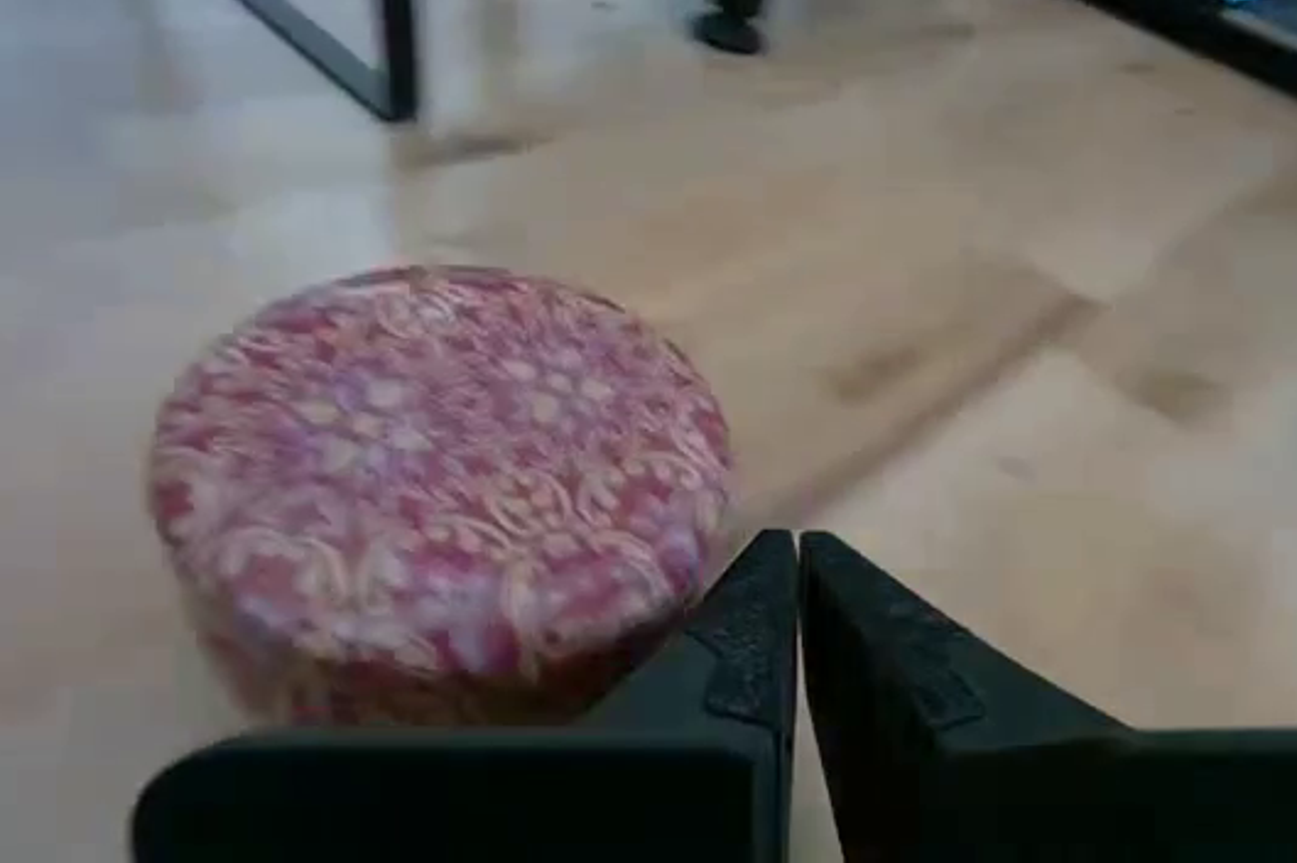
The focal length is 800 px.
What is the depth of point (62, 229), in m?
0.15
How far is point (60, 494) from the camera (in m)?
0.11
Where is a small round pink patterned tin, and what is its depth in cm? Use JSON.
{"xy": [442, 508], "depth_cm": 8.4}
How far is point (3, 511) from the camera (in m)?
0.11
